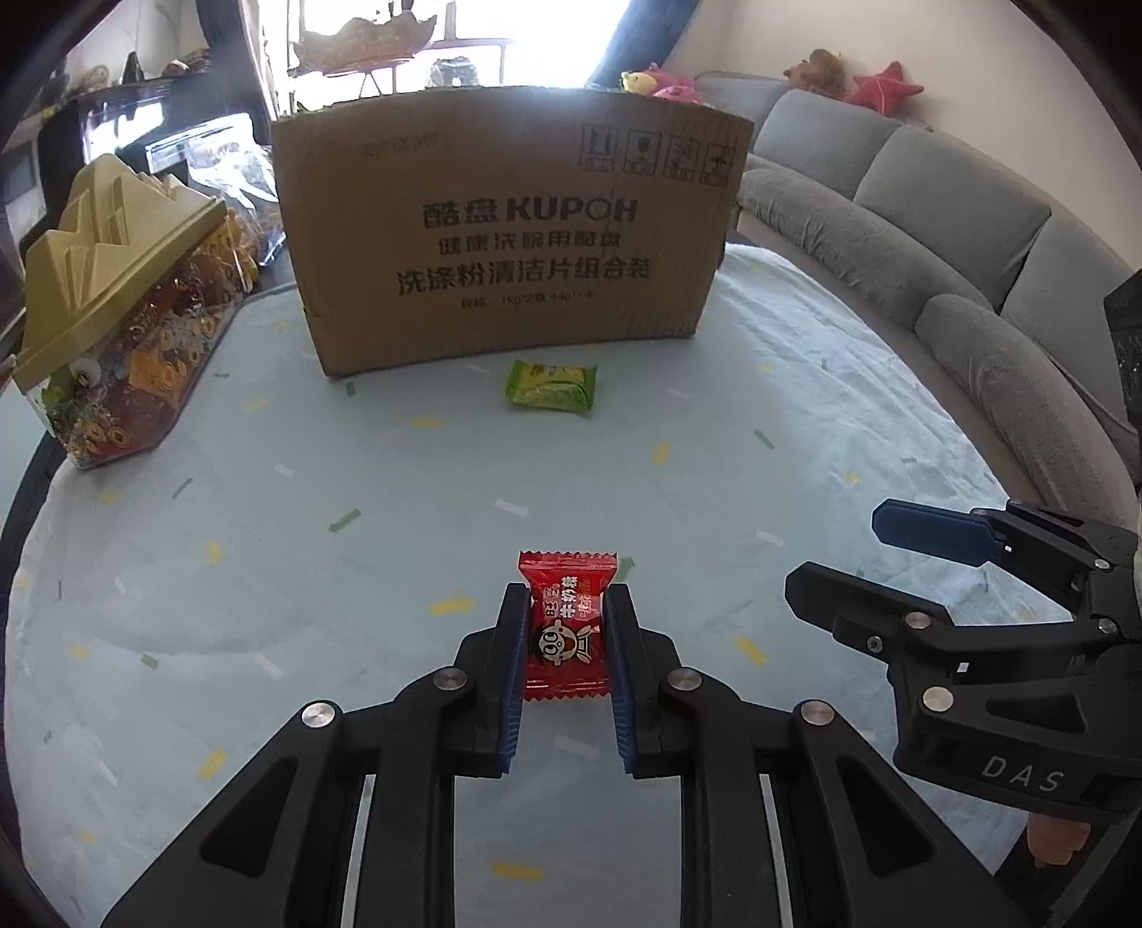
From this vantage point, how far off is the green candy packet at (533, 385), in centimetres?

I'd say 20.9 centimetres.

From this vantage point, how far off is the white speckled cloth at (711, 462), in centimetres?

I'd say 20.1 centimetres.

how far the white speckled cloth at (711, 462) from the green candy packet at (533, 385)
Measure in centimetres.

My estimate is 9.3 centimetres.

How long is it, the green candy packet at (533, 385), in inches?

close to 1.7 inches

